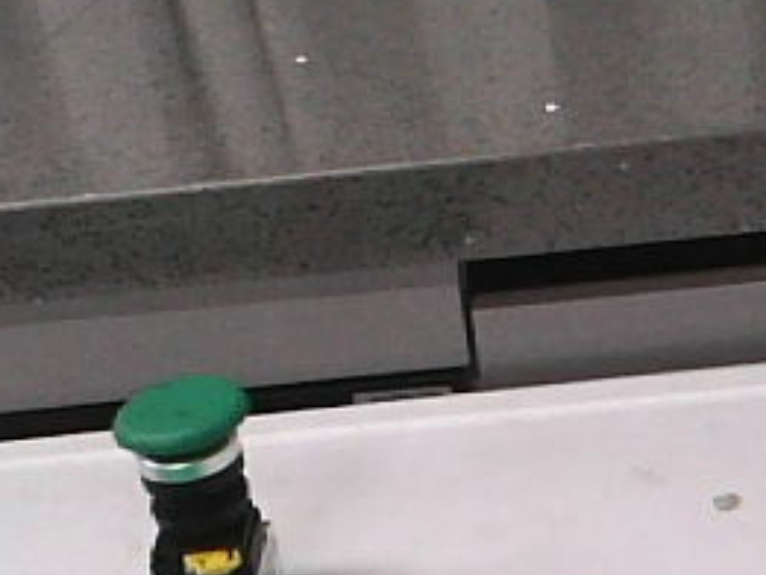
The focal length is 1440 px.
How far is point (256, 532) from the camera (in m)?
0.425
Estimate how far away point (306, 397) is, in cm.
57.2
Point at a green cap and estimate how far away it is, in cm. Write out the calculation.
Location: (186, 418)
Opposite edges: (118, 418), (242, 418)
Size in the image = 242 - 118 = 124 px
True size ≈ 3.5 cm
Depth = focal length * true size / size in the image = 1440 * 3.5 / 124 = 40.6 cm
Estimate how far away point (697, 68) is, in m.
0.587
